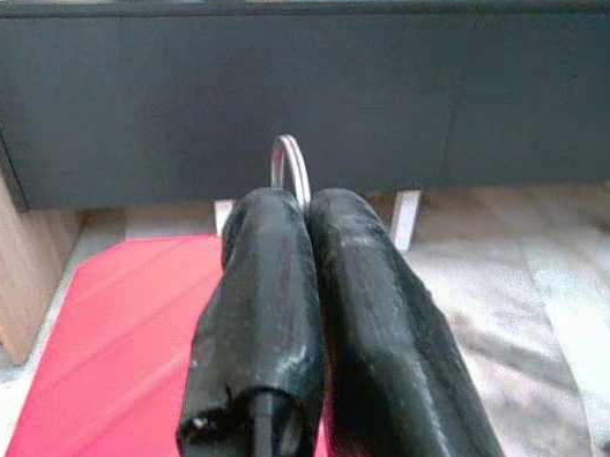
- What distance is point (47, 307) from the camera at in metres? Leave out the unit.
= 0.91
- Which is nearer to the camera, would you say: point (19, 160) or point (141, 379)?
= point (141, 379)
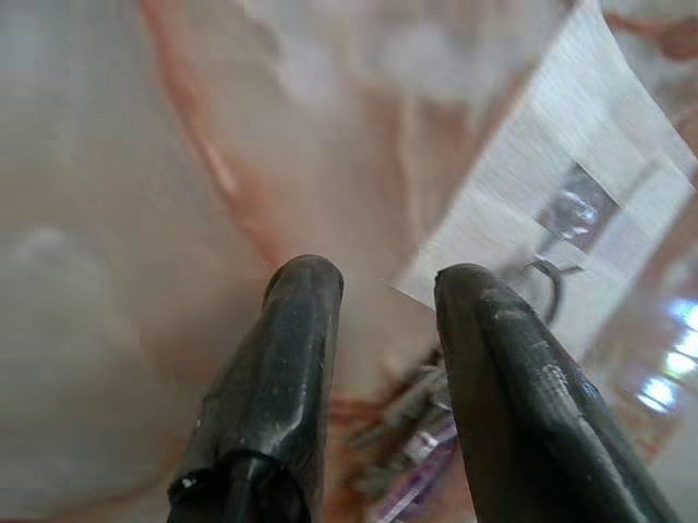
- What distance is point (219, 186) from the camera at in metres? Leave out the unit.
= 0.11
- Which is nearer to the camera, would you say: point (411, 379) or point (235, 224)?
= point (235, 224)
